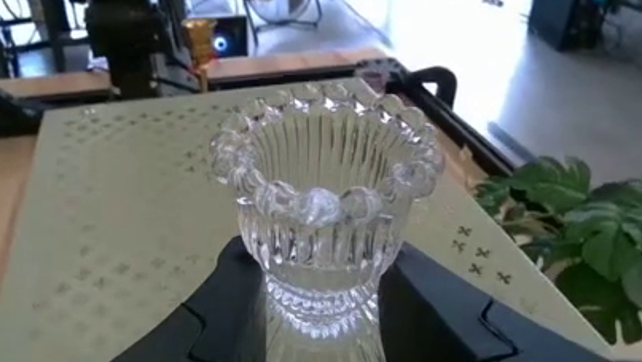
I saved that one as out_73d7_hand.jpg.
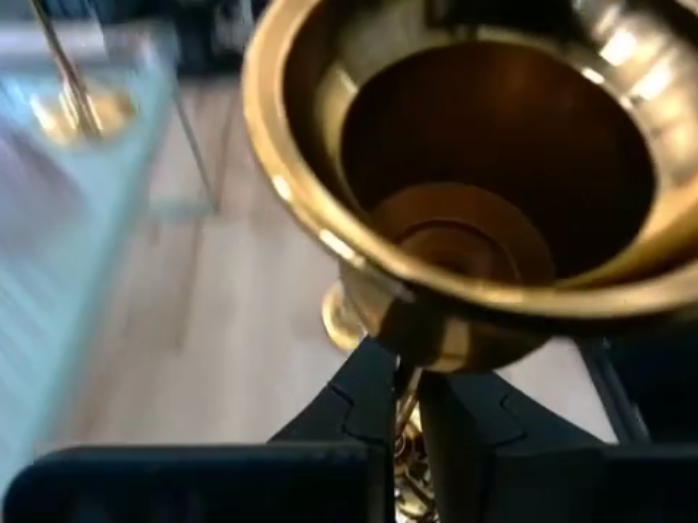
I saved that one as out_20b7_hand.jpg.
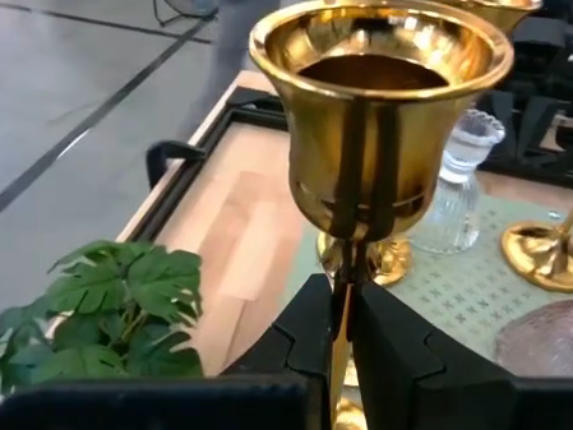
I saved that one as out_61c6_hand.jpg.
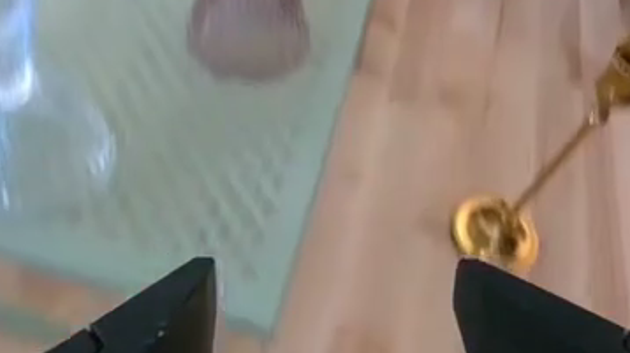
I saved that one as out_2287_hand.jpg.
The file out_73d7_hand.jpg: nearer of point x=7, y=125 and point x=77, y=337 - point x=77, y=337
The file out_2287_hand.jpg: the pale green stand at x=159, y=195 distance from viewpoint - 25.1 cm
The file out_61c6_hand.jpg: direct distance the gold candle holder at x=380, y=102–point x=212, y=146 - 55.1 cm
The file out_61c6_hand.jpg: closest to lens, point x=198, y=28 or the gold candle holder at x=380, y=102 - the gold candle holder at x=380, y=102
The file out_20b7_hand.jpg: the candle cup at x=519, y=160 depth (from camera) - 8.0 cm
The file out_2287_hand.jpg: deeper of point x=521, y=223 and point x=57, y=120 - point x=521, y=223
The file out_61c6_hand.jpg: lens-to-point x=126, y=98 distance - 218.7 cm
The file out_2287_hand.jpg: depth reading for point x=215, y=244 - 24.2 cm
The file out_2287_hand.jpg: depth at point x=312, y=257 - 42.4 cm
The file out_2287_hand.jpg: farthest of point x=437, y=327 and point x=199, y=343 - point x=437, y=327
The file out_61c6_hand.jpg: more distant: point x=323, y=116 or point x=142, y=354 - point x=142, y=354
